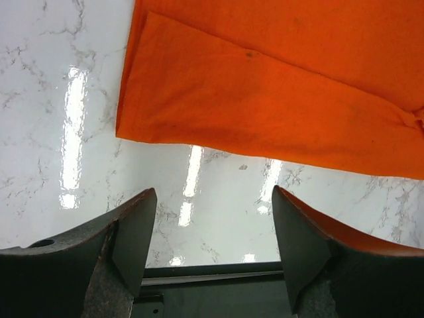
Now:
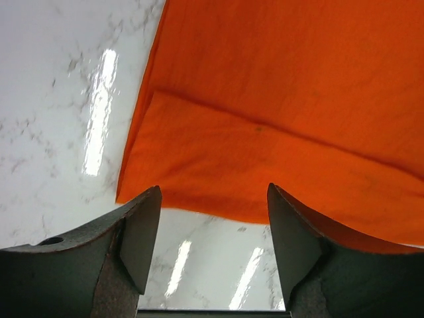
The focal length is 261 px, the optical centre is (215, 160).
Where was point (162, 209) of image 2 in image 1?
[163, 146]
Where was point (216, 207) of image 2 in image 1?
[217, 140]
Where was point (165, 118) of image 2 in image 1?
[160, 43]
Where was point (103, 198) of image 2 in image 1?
[102, 135]
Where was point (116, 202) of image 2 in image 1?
[116, 137]
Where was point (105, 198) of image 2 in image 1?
[104, 135]
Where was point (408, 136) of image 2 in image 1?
[382, 63]
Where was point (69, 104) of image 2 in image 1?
[62, 30]
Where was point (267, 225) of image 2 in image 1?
[267, 161]
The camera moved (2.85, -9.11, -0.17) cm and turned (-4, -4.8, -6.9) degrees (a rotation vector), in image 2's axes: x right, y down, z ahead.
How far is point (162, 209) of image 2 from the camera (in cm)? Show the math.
Same point in image 1: (163, 146)
Lens distortion: small
Corrected for the turn = (163, 146) rotated by (4, 4.8, 6.9) degrees = (188, 123)
Shift in y = 123 − 209 = -86 px
Pixels from centre = 123 − 160 = -37 px
Depth = (focal length × move down − pixels from centre × move ahead) ÷ shift = (261 × (-9.11) − (-37) × (-0.17)) ÷ (-86) = (-2377.71 − 6.29) ÷ (-86) = -2384 ÷ (-86) = 27.7 cm
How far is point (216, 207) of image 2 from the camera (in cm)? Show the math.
Same point in image 1: (217, 140)
Lens distortion: small
Corrected for the turn = (217, 140) rotated by (4, 4.8, 6.9) degrees = (243, 123)
Shift in y = 123 − 207 = -84 px
Pixels from centre = 123 − 160 = -37 px
Depth = (focal length × move down − pixels from centre × move ahead) ÷ shift = (261 × (-9.11) − (-37) × (-0.17)) ÷ (-84) = (-2377.71 − 6.29) ÷ (-84) = -2384 ÷ (-84) = 28.4 cm
